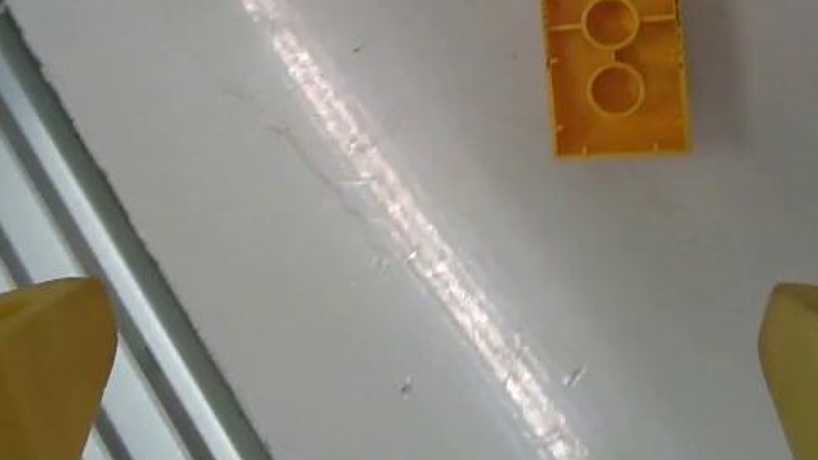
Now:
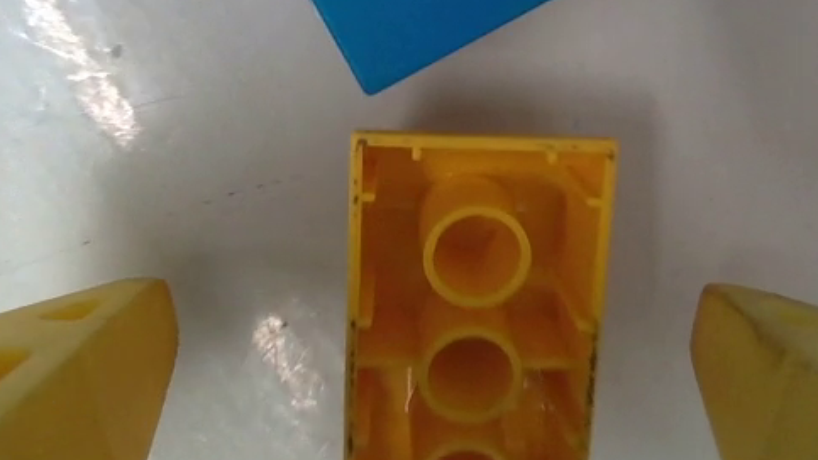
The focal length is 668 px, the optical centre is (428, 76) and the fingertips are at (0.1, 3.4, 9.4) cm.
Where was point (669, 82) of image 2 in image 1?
out of view
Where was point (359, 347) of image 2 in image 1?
[547, 10]
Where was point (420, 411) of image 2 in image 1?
[585, 46]
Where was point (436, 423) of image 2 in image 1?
[594, 52]
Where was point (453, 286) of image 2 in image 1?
out of view
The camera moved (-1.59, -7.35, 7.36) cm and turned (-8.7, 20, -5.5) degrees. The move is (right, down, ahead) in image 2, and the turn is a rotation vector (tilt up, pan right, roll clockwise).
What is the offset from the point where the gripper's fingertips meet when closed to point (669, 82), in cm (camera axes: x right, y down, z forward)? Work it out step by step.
Same point in image 1: out of view, so can't triangulate
Depth ≈ 10.2 cm
Right of the camera = (x - centre x) × depth / focal length = (669 - 428) × 10.2 / 668 = 3.7 cm
Down from the camera = (y - centre y) × depth / focal length = (82 - 76) × 10.2 / 668 = 0.1 cm
Offset = (right, down, depth) - fingertips = (3.7, 0.1, 10.2) - (0.1, 3.4, 9.4) = (3.6, -3.3, 0.8) cm
Would closing now pinch that exact spot? no
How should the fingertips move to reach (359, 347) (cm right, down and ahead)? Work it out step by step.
Same point in image 1: (547, 10)
Lens distortion: small
Corrected for the turn = (547, 10) rotated by (8.7, -20, 5.5) degrees = (322, -95)
Parallax in y = -95 - 347 = -442 px
Pixels from centre = -95 - 76 = -171 px
Depth = (focal length × move down - pixels from centre × move ahead) / parallax = (668 × (-7.35) - (-171) × 7.36) / (-442) = (-4909.8 - (-1258.56)) / (-442) = -3651.24 / (-442) = 8.3 cm
Right of the camera = (x - centre x) × depth / focal length = (359 - 428) × 8.3 / 668 = -0.9 cm
Down from the camera = (y - centre y) × depth / focal length = (347 - 76) × 8.3 / 668 = 3.4 cm
Offset = (right, down, depth) - fingertips = (-0.9, 3.4, 8.3) - (0.1, 3.4, 9.4) = (-1.0, 0.0, -1.1) cm
Would closing now pinch that exact spot? yes
